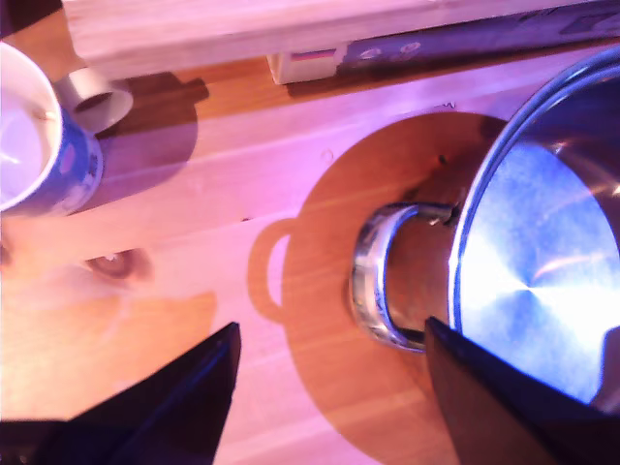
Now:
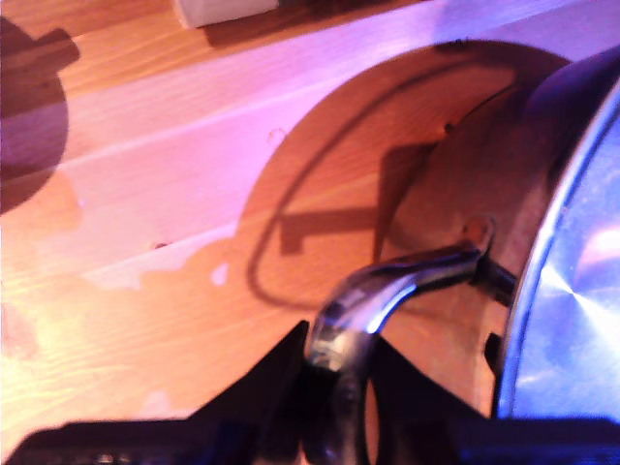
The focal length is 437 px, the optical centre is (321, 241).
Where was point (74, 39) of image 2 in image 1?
[206, 85]
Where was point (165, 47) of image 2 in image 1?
[262, 95]
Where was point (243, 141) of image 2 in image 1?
[305, 156]
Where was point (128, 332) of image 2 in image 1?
[217, 276]
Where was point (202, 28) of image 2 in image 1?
[286, 85]
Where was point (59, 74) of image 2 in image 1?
[195, 105]
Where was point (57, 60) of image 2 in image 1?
[195, 97]
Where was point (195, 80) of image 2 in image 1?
[278, 116]
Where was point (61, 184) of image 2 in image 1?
[187, 173]
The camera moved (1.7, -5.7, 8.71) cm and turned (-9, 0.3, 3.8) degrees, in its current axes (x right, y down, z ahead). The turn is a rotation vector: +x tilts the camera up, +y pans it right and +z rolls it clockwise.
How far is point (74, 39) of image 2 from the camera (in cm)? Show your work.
In image 1: (206, 85)
Lens distortion: small
With the camera's turn undone = (206, 85) rotated by (9, -0.3, -3.8) degrees = (182, 11)
Shift in x = 182 − 74 = 108 px
Pixels from centre = 182 − 321 = -139 px
Depth = (focal length × move right − pixels from centre × move ahead) ÷ shift = (437 × 1.7 − (-139) × 8.71) ÷ 108 = (742.9 − (-1210.69)) ÷ 108 = 1953.59 ÷ 108 = 18.1 cm
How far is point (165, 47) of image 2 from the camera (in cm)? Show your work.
In image 1: (262, 95)
Lens distortion: small
With the camera's turn undone = (262, 95) rotated by (9, -0.3, -3.8) degrees = (243, 18)
Shift in x = 243 − 165 = 78 px
Pixels from centre = 243 − 321 = -78 px
Depth = (focal length × move right − pixels from centre × move ahead) ÷ shift = (437 × 1.7 − (-78) × 8.71) ÷ 78 = (742.9 − (-679.38)) ÷ 78 = 1422.28 ÷ 78 = 18.2 cm
